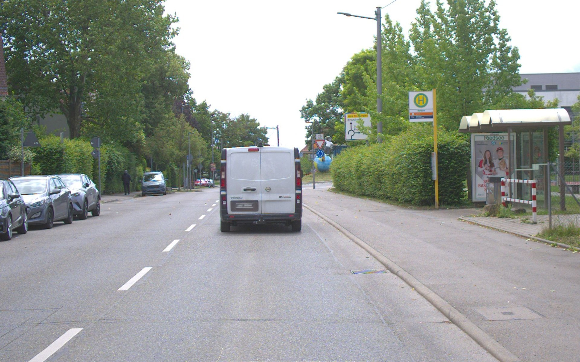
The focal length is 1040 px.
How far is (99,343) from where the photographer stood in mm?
8840

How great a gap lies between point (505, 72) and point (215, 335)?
2902 centimetres

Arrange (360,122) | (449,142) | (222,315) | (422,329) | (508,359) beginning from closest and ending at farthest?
1. (508,359)
2. (422,329)
3. (222,315)
4. (449,142)
5. (360,122)

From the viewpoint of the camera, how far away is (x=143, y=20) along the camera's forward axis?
79.0 m

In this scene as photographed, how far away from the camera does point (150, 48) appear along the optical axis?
258ft

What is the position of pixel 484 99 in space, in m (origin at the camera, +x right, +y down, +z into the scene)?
(6.65, -2.62, 35.12)

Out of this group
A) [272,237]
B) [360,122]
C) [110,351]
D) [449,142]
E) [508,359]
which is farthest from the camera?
[360,122]

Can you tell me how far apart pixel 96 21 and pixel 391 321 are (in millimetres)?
71160

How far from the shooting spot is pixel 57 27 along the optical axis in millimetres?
79954

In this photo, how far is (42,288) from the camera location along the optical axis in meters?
13.2

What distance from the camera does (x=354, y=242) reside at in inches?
809

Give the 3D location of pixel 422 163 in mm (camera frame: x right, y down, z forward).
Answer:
(4187, -445, 32154)

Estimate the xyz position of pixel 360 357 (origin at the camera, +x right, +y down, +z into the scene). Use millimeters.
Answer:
(579, 1433, 8284)

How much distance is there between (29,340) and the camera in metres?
9.14

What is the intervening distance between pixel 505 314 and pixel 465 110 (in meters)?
26.6

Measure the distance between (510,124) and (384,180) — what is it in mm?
16548

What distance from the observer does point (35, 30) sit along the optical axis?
260 ft

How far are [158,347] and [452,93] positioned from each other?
1084 inches

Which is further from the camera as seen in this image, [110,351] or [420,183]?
[420,183]

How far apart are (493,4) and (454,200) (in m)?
7.97

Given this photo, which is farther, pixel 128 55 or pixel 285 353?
pixel 128 55

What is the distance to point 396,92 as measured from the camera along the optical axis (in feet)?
151

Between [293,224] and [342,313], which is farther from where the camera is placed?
[293,224]
